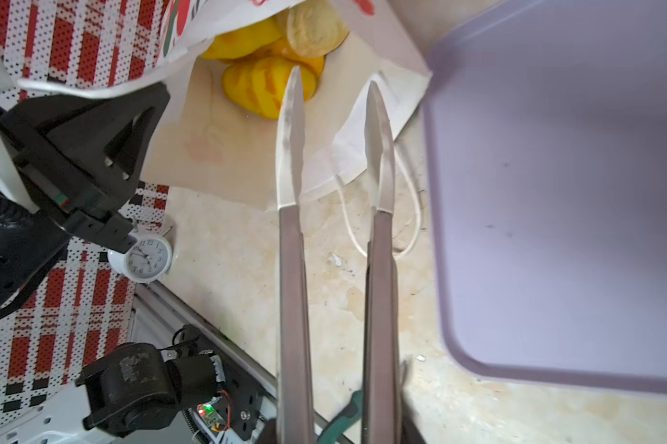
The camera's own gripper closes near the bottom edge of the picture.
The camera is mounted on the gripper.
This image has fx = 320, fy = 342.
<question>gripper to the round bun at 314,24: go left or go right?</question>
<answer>left</answer>
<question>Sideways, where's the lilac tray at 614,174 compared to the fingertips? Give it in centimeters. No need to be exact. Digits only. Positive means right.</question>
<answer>18</answer>
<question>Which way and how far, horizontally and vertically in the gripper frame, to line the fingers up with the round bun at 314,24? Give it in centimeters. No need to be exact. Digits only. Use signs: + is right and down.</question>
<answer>-2, -14</answer>
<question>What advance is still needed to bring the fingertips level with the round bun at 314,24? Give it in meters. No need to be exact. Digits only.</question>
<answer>0.31</answer>
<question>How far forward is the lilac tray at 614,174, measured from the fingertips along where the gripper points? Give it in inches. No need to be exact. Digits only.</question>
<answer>6</answer>
